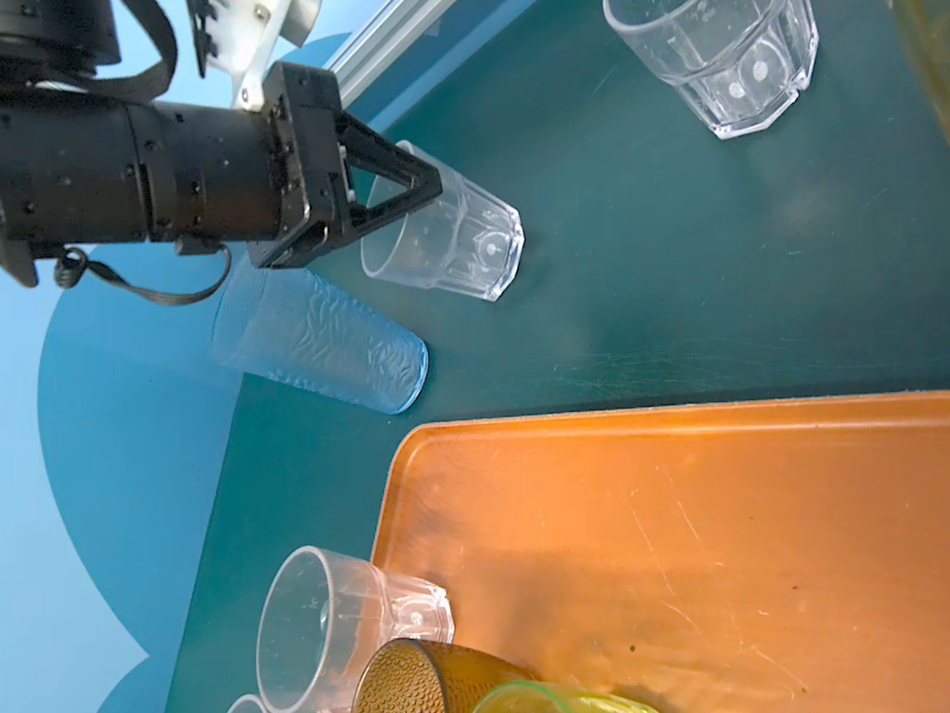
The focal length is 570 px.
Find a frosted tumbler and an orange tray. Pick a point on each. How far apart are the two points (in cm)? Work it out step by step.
Frosted tumbler: at (292, 332), depth ≈ 37.5 cm
Orange tray: at (757, 567), depth ≈ 24.4 cm
Difference across the image ≈ 27.9 cm
Depth difference = 37.5 − 24.4 = 13.1 cm
Straight-line distance = √(difference across the image² + depth difference²) = √(27.9² + 13.1²) = 30.8 cm
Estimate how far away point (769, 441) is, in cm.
25.5
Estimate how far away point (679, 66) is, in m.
0.277
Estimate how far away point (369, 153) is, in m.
0.293
